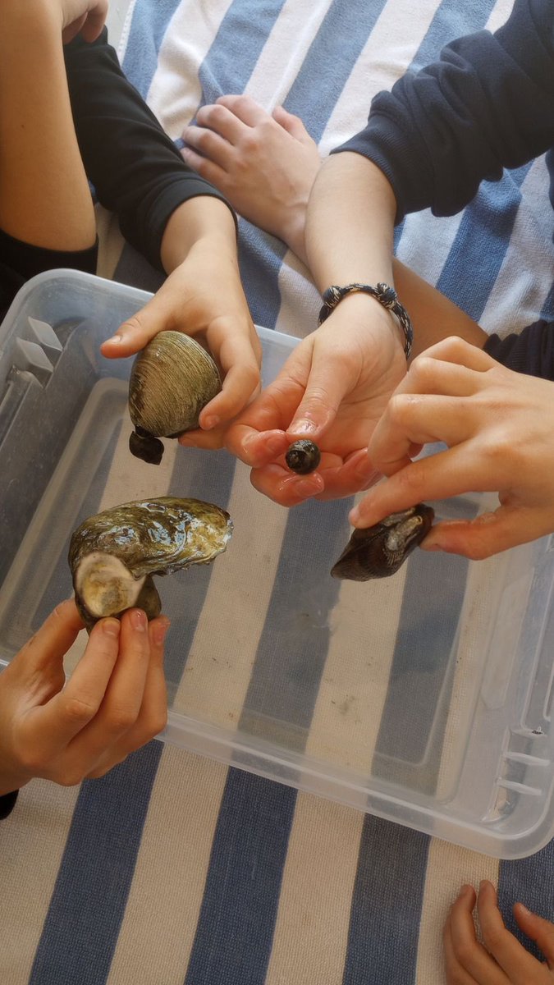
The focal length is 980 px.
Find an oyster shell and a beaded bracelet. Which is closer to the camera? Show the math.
Oyster shell: at (141, 552), depth ≈ 54.5 cm
Beaded bracelet: at (380, 296), depth ≈ 63.3 cm
Comparison: 54.5 < 63.3
Closer: oyster shell
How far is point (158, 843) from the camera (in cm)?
61.6
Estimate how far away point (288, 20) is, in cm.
82.6
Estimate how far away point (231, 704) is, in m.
0.640
